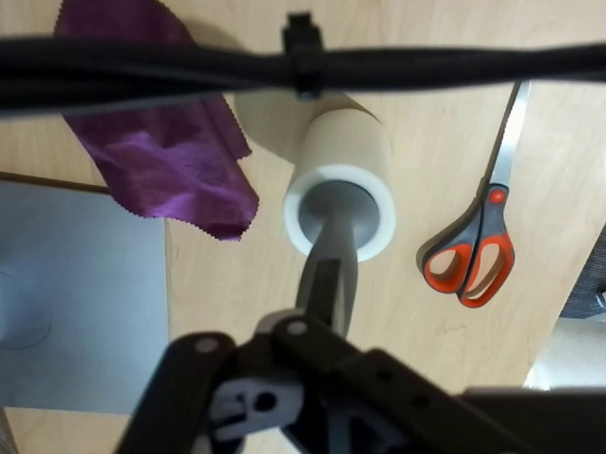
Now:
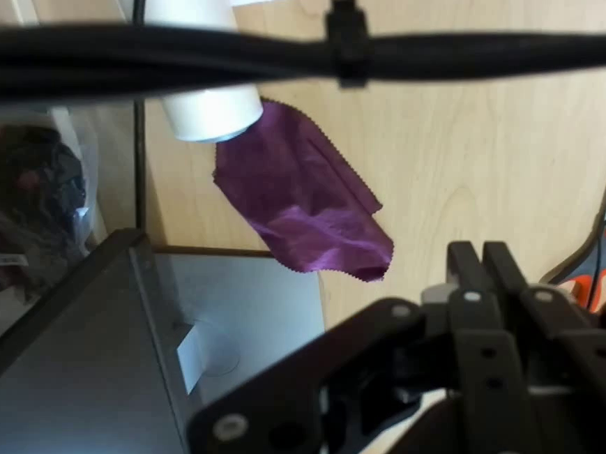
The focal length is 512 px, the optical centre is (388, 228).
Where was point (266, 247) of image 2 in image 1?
[100, 180]
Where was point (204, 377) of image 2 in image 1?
out of view
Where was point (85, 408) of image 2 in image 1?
out of view
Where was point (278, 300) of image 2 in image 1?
[110, 253]
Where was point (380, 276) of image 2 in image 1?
[237, 236]
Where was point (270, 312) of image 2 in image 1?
[97, 268]
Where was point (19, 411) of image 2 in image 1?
out of view
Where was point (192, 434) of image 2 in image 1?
on the gripper
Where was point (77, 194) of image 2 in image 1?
out of view
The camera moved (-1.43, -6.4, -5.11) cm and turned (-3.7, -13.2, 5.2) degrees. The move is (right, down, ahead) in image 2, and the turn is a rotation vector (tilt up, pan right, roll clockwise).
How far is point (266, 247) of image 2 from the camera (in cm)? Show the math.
Match in image 1: (100, 180)
Lens distortion: small
Corrected for the turn = (100, 180) rotated by (3.7, 13.2, -5.2) degrees = (234, 171)
Parallax in y = 171 − 247 = -76 px
Pixels from centre = 171 − 228 = -57 px
Depth = (focal length × move down − pixels from centre × move ahead) ÷ parallax = (512 × (-6.4) − (-57) × (-5.11)) ÷ (-76) = (-3276.8 − 291.27) ÷ (-76) = -3568.07 ÷ (-76) = 46.9 cm
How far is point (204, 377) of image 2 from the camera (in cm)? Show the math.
Match in image 1: out of view, so can't triangulate
Depth ≈ 57.4 cm
